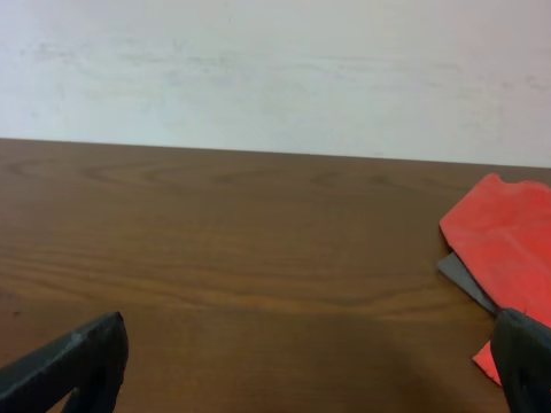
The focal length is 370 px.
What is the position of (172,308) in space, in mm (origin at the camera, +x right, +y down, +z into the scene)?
(-86, 86, 323)

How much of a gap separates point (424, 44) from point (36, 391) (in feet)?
1.815

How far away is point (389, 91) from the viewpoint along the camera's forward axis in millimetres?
530

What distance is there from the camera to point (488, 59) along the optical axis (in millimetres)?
488

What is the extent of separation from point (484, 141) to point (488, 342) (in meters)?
0.363

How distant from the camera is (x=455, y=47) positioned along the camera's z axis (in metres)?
0.489

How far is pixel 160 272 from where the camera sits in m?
0.361

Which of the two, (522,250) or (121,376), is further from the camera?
(522,250)

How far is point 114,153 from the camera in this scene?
596 mm

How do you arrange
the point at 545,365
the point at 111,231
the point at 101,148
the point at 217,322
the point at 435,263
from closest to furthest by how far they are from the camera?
the point at 545,365 → the point at 217,322 → the point at 435,263 → the point at 111,231 → the point at 101,148

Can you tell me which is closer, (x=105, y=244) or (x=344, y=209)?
(x=105, y=244)

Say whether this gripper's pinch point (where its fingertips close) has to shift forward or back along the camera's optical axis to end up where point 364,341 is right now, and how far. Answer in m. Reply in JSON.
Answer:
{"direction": "forward", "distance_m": 0.195}

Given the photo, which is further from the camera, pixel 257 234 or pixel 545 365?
pixel 257 234

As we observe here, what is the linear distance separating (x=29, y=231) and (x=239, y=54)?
0.345m

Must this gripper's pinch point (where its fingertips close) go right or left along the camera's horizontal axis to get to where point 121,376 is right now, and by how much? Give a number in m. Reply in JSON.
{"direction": "left", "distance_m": 0.047}

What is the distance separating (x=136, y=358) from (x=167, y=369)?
26mm

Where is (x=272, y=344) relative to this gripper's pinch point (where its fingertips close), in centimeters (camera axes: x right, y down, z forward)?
(-0.9, 7.2, 19.4)

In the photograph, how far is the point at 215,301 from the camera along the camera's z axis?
328 mm

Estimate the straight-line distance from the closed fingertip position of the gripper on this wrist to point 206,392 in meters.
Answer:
0.195

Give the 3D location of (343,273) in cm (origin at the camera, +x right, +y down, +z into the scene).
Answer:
(6.6, 6.5, 35.5)

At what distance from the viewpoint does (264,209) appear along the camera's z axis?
17.91 inches

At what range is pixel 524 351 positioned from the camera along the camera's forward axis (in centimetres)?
7.6

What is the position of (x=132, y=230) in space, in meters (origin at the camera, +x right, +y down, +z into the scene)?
(-0.155, 0.026, 0.420)

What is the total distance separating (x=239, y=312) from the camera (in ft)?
1.041

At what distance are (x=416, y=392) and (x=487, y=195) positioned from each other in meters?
0.283

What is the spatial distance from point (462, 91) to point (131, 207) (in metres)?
0.473

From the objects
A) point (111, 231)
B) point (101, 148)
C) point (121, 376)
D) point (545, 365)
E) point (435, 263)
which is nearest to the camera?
point (545, 365)
